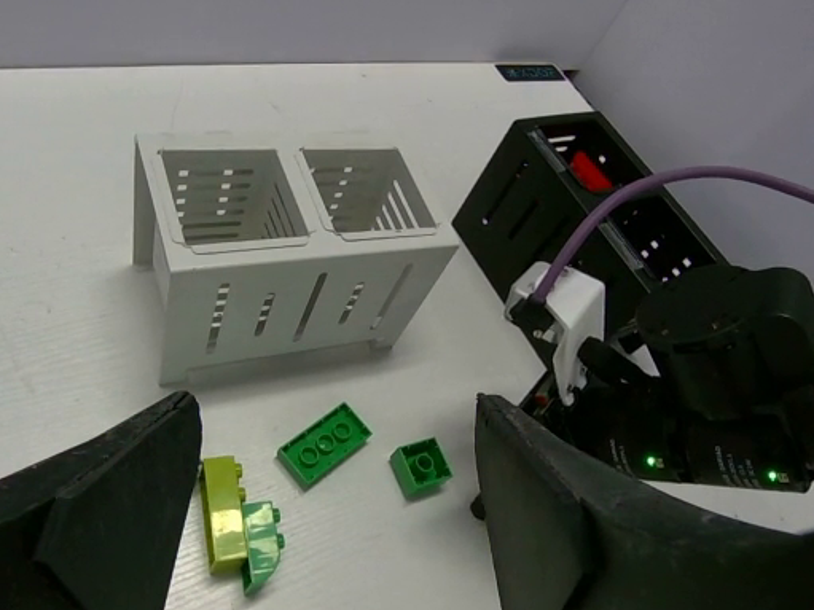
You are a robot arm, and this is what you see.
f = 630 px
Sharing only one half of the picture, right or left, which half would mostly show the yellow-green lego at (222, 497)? Left.
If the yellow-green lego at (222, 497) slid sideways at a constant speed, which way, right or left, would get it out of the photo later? Right.
